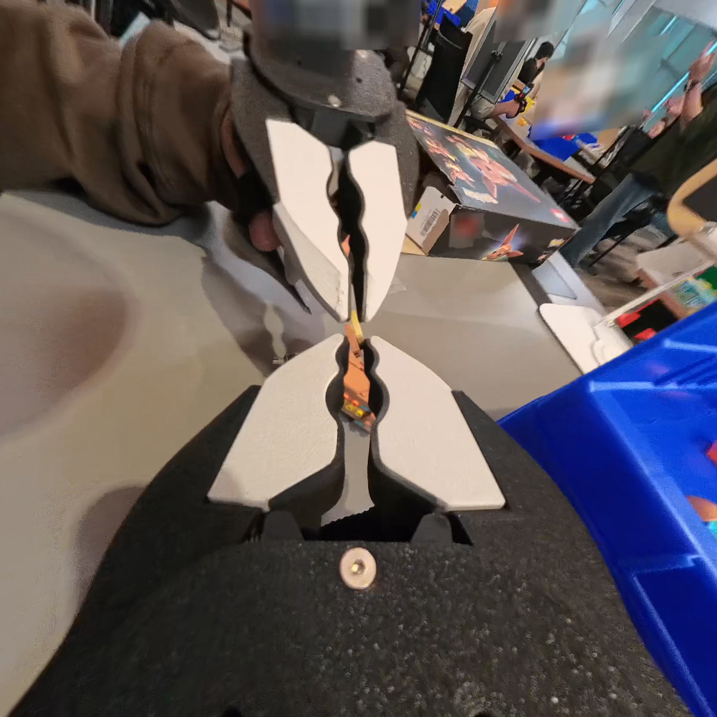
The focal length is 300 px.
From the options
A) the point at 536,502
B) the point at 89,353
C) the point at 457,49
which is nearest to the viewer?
the point at 536,502

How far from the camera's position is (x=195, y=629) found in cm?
4.3

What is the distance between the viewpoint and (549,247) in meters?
0.483

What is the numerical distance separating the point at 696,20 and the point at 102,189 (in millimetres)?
7830

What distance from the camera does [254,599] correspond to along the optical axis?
46 millimetres

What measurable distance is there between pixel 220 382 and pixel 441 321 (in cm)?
23.0

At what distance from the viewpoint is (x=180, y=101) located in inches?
7.73

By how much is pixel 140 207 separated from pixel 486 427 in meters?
0.301

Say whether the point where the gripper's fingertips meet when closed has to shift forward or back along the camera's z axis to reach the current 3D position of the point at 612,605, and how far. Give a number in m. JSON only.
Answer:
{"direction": "back", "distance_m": 0.095}

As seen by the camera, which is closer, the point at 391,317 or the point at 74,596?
the point at 74,596

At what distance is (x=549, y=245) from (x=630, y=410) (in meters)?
0.399

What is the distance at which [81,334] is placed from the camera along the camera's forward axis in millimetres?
183

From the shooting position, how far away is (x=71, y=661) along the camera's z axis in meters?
0.043

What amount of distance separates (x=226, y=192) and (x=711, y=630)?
12.86 inches

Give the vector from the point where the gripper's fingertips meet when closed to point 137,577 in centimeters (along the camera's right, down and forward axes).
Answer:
(-3.7, 4.6, -9.3)

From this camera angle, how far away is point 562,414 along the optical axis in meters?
0.131

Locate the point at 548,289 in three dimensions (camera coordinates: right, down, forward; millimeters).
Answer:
(309, -113, 489)

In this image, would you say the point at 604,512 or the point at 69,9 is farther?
the point at 69,9

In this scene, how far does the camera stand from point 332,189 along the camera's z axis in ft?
0.566

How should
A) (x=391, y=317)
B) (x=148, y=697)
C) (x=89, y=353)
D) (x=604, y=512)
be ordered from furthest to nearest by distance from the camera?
1. (x=391, y=317)
2. (x=89, y=353)
3. (x=604, y=512)
4. (x=148, y=697)

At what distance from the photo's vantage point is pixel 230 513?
0.200 feet

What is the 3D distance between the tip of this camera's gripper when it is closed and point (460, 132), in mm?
569

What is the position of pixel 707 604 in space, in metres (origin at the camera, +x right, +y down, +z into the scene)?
(0.106, 0.075, 0.091)

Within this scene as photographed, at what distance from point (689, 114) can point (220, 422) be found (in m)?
2.875

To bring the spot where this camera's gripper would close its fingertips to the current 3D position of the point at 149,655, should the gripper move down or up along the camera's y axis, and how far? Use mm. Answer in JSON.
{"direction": "down", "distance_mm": 48}

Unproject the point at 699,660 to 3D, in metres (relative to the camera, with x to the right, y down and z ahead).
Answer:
(0.105, 0.093, 0.092)

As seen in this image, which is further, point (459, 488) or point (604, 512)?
point (604, 512)
